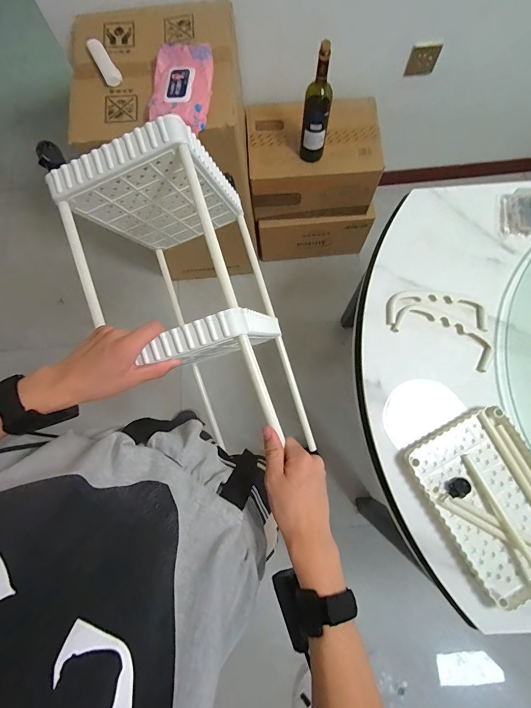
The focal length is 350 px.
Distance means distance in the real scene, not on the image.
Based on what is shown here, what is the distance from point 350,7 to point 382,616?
2075mm

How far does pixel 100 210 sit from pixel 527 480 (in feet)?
2.719

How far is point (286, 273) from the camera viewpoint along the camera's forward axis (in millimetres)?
1639

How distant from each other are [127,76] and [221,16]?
0.268 meters

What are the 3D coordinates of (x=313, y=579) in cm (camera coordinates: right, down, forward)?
(4.6, 21.5, 33.6)

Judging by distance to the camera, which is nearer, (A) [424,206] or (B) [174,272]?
(A) [424,206]

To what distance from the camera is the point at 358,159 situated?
1.107 m

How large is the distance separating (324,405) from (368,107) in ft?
3.524

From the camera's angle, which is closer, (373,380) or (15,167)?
(373,380)

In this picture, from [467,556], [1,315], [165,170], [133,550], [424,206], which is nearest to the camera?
[133,550]

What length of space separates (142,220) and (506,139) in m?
1.666

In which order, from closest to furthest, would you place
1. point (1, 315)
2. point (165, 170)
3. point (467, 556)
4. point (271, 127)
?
point (165, 170) < point (467, 556) < point (271, 127) < point (1, 315)

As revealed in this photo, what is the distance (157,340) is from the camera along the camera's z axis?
41.4 centimetres

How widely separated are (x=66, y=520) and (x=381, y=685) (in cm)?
150.0

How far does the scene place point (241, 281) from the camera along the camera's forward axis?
1561 mm

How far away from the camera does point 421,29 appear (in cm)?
117.4

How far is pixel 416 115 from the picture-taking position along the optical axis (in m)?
1.404

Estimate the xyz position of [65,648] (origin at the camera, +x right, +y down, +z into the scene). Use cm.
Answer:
(-11.2, 16.6, 19.9)

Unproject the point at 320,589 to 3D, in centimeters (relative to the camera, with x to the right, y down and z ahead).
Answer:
(5.1, 22.0, 33.0)

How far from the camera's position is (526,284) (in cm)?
71.5

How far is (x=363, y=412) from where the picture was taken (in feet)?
2.272

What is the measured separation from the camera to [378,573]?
1.321m
